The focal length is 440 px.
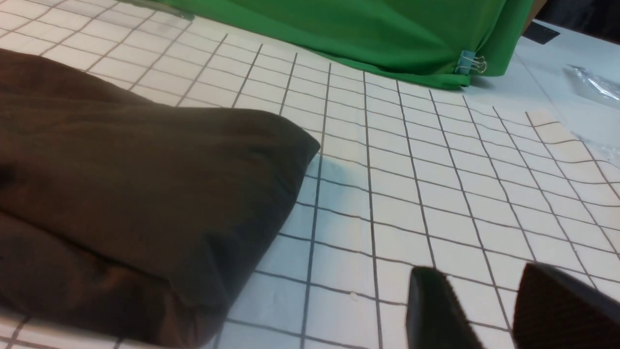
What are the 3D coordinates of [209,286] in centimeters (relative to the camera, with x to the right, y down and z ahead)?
(-5.3, 5.8, 23.3)

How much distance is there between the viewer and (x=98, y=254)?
0.237 meters

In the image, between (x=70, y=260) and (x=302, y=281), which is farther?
(x=302, y=281)

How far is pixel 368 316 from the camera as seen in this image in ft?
0.940

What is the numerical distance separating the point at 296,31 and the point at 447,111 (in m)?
0.240

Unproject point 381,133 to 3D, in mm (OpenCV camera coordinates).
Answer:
(80, -46, 497)

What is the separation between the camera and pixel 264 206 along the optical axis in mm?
291

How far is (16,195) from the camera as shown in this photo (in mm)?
250

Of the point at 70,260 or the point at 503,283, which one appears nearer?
the point at 70,260

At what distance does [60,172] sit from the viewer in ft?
0.827

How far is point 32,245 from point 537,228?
40.2 centimetres

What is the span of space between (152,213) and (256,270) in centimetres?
8.3

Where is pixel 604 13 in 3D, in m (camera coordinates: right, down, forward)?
(0.975, -0.533, 1.463)

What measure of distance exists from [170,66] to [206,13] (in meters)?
0.166

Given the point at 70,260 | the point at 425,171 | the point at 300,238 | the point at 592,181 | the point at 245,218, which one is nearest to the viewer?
the point at 70,260

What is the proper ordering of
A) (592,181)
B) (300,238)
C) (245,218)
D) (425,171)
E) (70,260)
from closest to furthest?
(70,260)
(245,218)
(300,238)
(425,171)
(592,181)

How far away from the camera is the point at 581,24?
4.865ft

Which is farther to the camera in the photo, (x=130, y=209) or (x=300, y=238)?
(x=300, y=238)

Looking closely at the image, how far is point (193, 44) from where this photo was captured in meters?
0.574

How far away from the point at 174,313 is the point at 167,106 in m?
0.224

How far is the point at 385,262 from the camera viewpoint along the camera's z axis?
0.331 m

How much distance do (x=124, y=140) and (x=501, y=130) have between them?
0.461 meters

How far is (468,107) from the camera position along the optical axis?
0.619 m
